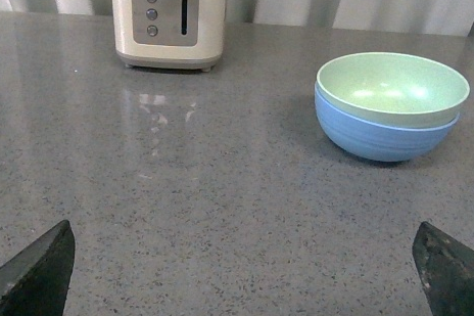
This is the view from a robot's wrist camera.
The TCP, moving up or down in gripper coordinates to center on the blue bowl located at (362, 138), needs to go 10.1 cm down.
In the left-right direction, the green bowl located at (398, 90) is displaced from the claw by 20.4 cm to the right.
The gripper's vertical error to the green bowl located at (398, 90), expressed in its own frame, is 9.4 cm down.
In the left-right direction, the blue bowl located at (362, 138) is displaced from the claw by 13.3 cm to the right.
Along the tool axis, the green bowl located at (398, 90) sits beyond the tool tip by 33.4 cm.
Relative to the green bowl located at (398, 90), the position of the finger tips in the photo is lower.
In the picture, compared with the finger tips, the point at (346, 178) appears higher.
